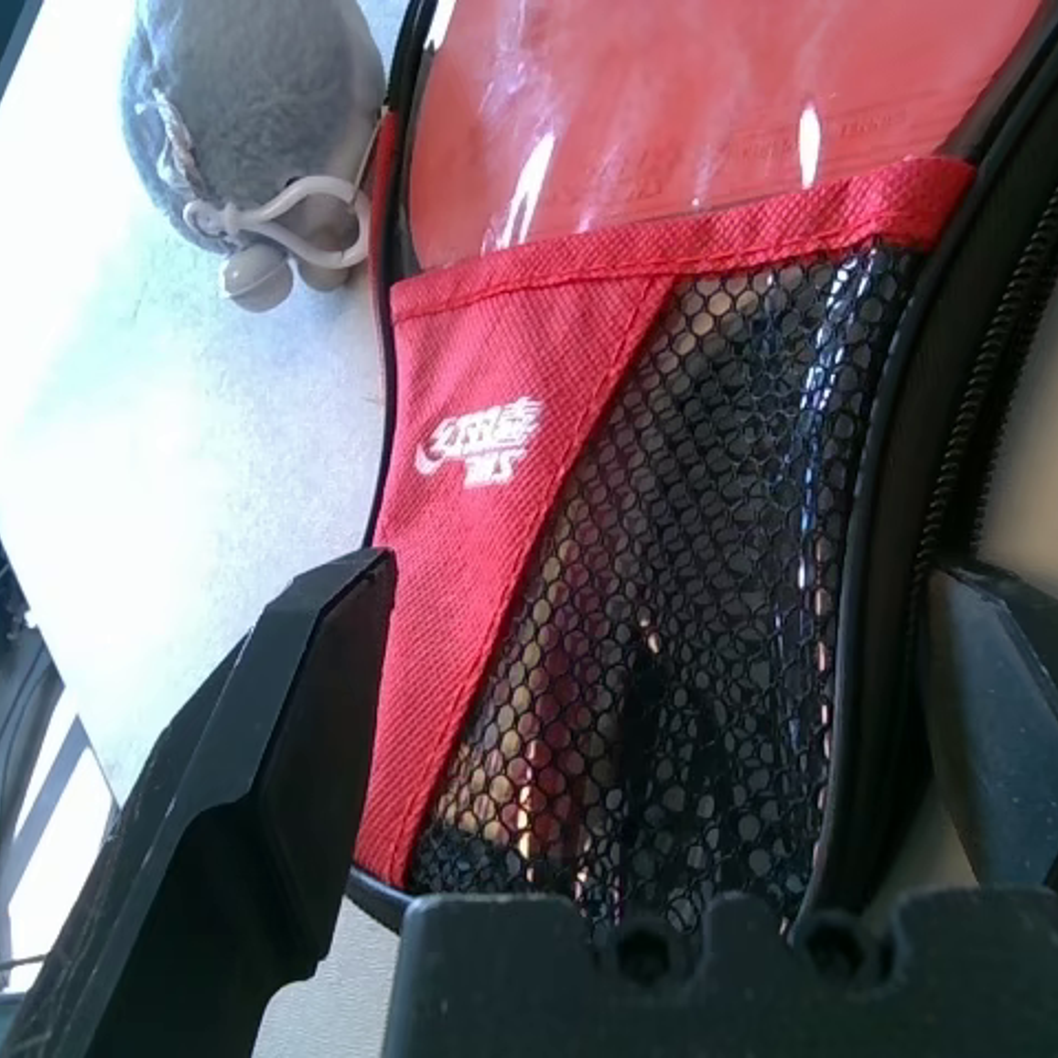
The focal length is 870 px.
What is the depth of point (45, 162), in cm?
50.4
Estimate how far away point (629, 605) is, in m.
0.14
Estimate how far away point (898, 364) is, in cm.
11.7
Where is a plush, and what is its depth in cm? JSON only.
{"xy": [252, 98], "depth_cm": 22.0}
